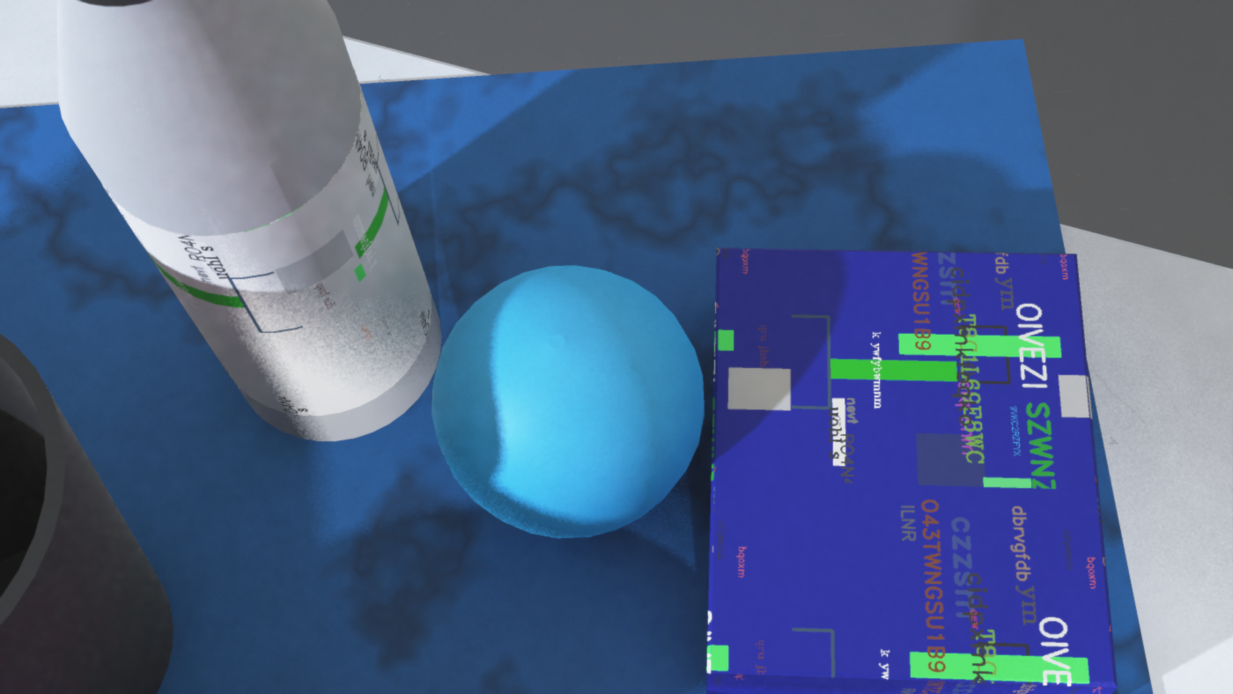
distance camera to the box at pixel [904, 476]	31.0 centimetres
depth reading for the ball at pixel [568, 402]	29.1 centimetres
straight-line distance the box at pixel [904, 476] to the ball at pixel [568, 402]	7.2 centimetres
